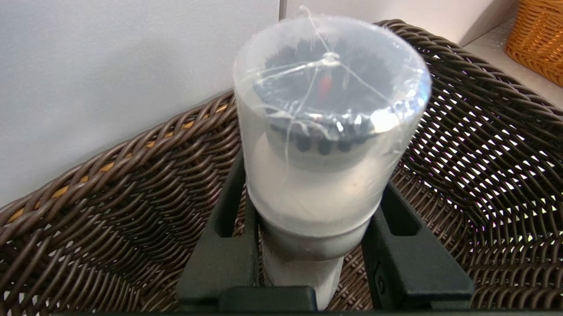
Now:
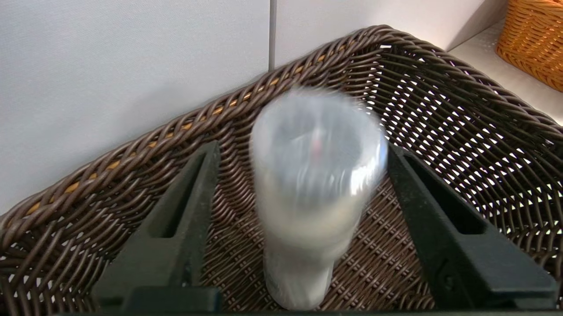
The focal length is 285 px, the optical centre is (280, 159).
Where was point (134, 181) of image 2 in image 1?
[130, 184]
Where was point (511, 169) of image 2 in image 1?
[532, 173]
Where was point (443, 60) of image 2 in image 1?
[460, 56]
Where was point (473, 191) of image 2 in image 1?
[489, 195]
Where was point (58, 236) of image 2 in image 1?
[45, 246]
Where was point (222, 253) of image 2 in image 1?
hidden
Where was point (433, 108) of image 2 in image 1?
[448, 107]
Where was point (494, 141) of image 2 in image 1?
[514, 143]
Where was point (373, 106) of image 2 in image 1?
hidden
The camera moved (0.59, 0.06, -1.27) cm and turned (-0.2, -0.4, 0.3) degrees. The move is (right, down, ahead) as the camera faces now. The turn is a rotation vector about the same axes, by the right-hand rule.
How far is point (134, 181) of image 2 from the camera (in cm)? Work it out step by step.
Match in image 1: (130, 184)
Lens distortion: small
Corrected for the turn = (130, 184) rotated by (0.2, 0.4, -0.3) degrees = (133, 184)
Parallax in y = 184 − 181 = 3 px, too small to triangulate
Estimated depth ≈ 14.9 cm
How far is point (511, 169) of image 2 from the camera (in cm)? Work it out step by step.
Match in image 1: (532, 173)
Lens distortion: small
Corrected for the turn = (532, 173) rotated by (0.2, 0.4, -0.3) degrees = (536, 171)
Parallax in x = 536 − 511 = 25 px
Pixels from centre = 536 − 280 = 256 px
Depth = (focal length × move right − pixels from centre × move ahead) ÷ parallax = (285 × 0.59 − 256 × (-1.27)) ÷ 25 = (168.15 − (-325.12)) ÷ 25 = 493.27 ÷ 25 = 19.7 cm
